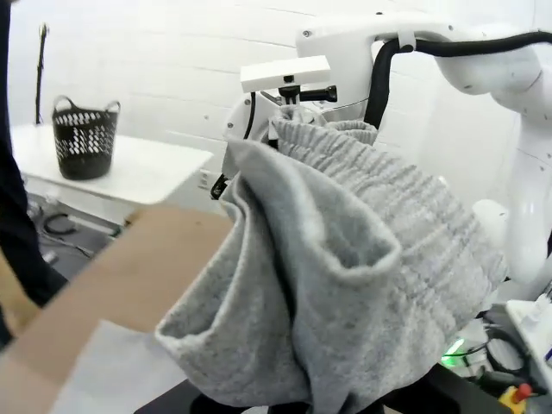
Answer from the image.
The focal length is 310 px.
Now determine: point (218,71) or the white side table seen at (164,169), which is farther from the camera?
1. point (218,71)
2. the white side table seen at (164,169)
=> 1
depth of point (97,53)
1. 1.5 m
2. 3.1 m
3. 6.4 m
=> 1
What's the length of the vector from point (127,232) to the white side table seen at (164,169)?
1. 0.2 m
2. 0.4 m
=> 2
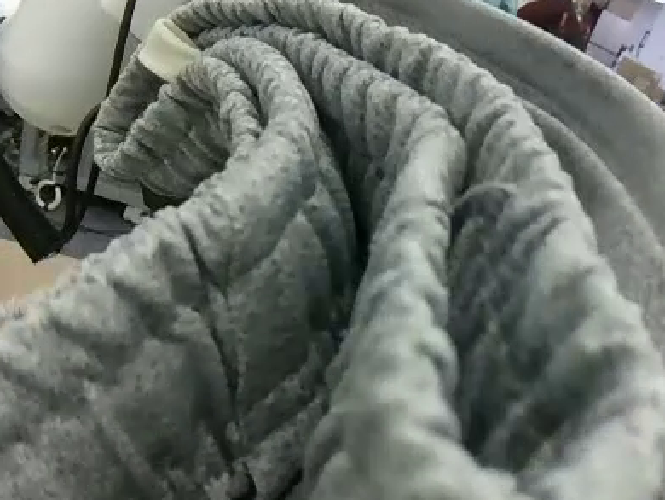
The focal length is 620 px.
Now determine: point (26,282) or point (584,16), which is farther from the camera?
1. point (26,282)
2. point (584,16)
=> 2
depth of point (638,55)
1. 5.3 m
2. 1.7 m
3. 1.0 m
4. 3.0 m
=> 1
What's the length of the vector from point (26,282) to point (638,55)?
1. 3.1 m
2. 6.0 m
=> 2
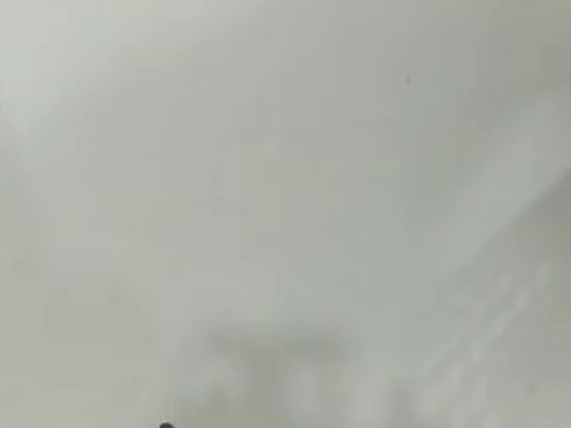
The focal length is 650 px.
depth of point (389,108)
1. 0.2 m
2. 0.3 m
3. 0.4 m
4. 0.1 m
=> 3
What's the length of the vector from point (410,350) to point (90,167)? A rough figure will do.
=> 0.2 m
